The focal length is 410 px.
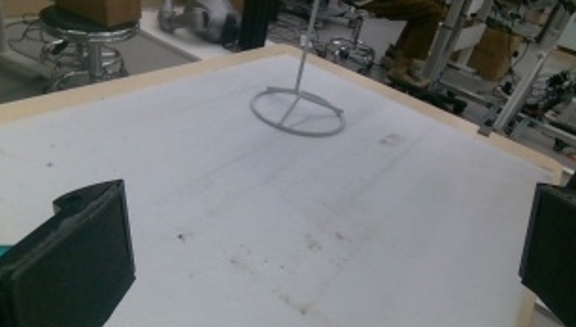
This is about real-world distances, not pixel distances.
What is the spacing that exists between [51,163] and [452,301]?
385 millimetres

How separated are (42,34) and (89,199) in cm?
262.0

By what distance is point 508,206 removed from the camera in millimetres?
500

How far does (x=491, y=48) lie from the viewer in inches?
134.29

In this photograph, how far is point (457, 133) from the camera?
661 millimetres

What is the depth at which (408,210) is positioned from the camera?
0.45 m

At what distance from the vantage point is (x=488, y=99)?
2879 mm

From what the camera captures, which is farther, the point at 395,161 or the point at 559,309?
the point at 395,161

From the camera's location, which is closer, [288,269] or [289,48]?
[288,269]

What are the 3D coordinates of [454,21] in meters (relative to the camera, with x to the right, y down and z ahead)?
(1.089, -0.927, 2.712)

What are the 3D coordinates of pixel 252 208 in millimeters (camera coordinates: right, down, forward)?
(-34, 44, 393)

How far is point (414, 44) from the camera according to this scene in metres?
2.88

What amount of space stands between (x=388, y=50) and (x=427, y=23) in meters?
0.34

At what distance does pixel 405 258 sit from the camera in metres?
0.38

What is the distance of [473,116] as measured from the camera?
8.769 feet

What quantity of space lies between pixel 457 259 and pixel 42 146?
0.42 m

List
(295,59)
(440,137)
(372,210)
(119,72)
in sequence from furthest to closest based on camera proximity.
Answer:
1. (119,72)
2. (295,59)
3. (440,137)
4. (372,210)

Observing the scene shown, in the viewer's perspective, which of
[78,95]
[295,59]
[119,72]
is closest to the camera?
[78,95]

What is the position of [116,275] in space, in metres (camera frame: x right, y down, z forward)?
(-0.034, 0.022, 0.080)

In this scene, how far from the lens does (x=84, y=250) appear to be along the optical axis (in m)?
0.07

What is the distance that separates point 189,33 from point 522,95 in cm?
210.6

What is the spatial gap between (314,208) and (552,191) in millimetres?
333

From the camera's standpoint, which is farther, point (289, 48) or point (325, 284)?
point (289, 48)
